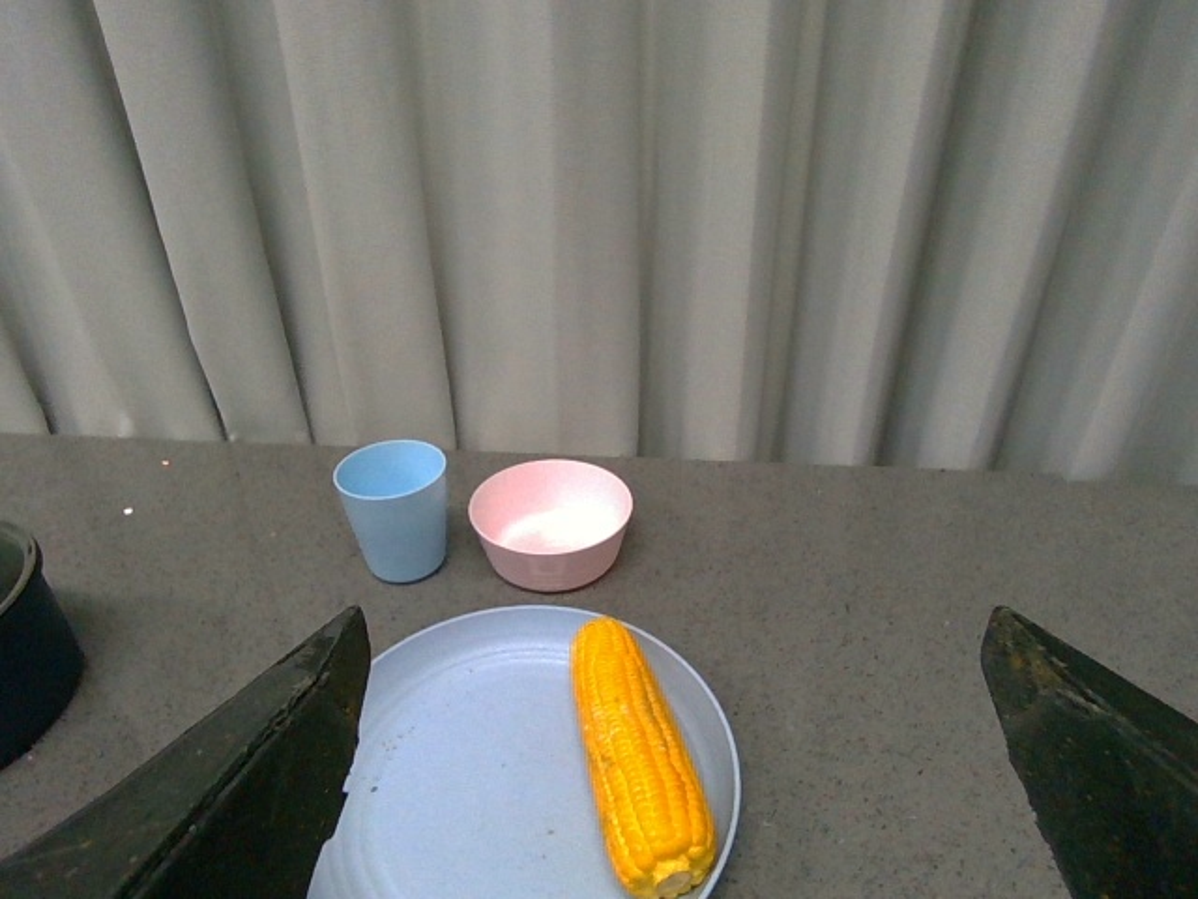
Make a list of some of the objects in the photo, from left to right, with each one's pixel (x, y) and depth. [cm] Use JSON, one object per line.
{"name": "black pot", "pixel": [42, 660], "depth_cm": 42.8}
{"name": "blue cup", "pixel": [394, 493], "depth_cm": 55.7}
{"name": "white plate", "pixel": [467, 778], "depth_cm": 39.7}
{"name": "pink bowl", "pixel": [549, 525], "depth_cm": 59.2}
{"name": "yellow corn cob", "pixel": [654, 811], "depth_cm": 33.1}
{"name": "gray curtain", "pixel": [916, 233], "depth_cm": 58.5}

